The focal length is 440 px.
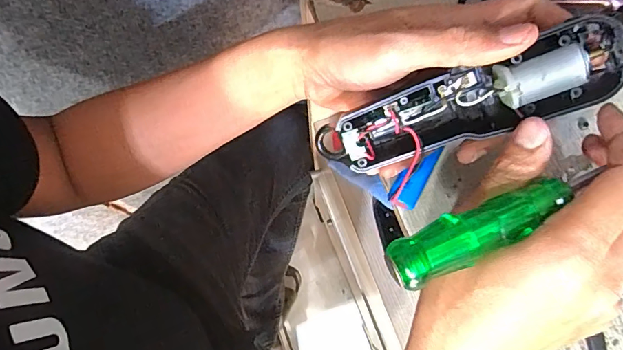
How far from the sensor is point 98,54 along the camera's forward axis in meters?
0.472

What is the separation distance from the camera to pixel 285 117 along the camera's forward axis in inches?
28.97

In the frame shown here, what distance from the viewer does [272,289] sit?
804 mm

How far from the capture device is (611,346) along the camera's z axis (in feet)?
0.885

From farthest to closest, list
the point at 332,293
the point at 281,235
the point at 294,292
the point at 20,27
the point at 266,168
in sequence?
the point at 332,293 > the point at 294,292 > the point at 281,235 > the point at 266,168 > the point at 20,27

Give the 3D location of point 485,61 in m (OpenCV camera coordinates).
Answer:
(0.087, -0.057, 0.221)

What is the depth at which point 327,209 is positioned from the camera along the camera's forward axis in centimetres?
88.3

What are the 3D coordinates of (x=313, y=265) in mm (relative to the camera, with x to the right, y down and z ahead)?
(5, 245, 1186)

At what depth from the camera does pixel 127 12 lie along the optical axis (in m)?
0.432

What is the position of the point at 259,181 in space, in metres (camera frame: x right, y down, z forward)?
(-0.082, 0.010, 0.681)

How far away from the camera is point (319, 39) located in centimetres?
26.0

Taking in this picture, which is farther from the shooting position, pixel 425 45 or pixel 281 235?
pixel 281 235

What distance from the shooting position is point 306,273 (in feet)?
3.861

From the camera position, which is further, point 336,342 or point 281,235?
point 336,342

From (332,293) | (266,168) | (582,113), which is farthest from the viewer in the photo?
(332,293)

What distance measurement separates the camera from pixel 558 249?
19.9cm

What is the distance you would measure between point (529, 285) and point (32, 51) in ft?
1.567

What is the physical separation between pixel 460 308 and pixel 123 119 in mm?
282

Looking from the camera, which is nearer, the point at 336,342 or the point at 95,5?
the point at 95,5

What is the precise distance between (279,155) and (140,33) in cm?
30.1

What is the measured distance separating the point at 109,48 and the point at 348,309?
2.900ft

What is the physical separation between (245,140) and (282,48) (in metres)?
0.448
